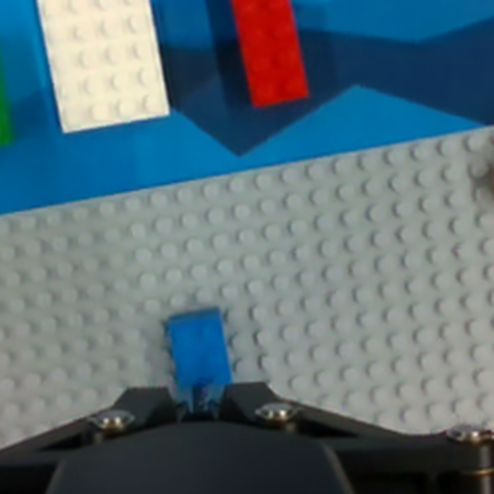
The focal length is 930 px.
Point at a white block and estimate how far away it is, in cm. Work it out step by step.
Location: (94, 1)
Edge pixels: (48, 52), (154, 32)
Span in pixels = sqrt((154 - 48)**2 + (52 - 32)**2) = 108 px
True span ~ 3.3 cm
Distance = focal length * true span / span in pixels = 930 * 3.3 / 108 = 28.4 cm
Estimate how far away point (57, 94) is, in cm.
29.1
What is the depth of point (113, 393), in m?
0.307
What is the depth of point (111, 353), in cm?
30.6
